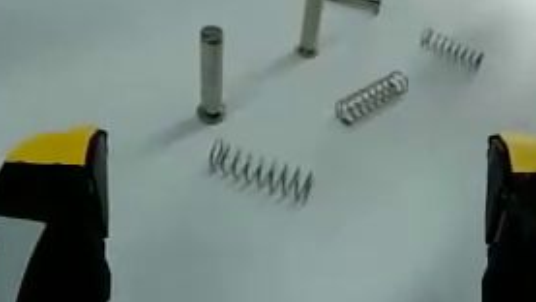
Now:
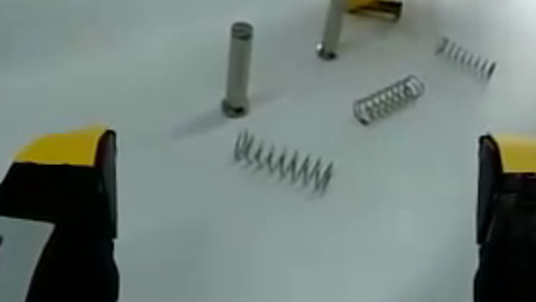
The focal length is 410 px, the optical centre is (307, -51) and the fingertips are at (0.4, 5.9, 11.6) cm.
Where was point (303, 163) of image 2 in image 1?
[281, 172]
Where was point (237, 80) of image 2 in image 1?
[210, 85]
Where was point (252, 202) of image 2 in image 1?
[234, 212]
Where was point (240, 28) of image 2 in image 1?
[210, 32]
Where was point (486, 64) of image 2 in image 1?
[474, 55]
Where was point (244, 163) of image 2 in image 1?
[220, 175]
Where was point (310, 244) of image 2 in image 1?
[293, 257]
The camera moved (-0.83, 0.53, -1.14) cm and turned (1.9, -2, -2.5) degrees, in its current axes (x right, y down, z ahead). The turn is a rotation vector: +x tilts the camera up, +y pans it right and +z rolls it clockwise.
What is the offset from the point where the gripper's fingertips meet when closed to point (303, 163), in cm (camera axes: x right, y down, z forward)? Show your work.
Match in image 1: (281, 172)
Lens distortion: too large to triangulate
Depth ≈ 19.9 cm
Right of the camera ≈ -0.2 cm
Down from the camera ≈ 11.5 cm
From the fingertips = (right, down, depth) - fingertips = (-0.2, 11.5, 19.9) - (0.4, 5.9, 11.6) = (-0.6, 5.6, 8.3) cm
Would closing now pinch that exact spot? no
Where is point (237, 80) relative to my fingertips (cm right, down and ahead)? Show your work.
Match in image 1: (210, 85)
Lens distortion: too large to triangulate
Depth ≈ 21.9 cm
Right of the camera ≈ -3.9 cm
Down from the camera ≈ 7.3 cm
From the fingertips = (right, down, depth) - fingertips = (-3.9, 7.3, 21.9) - (0.4, 5.9, 11.6) = (-4.3, 1.4, 10.3) cm
Would closing now pinch that exact spot? no
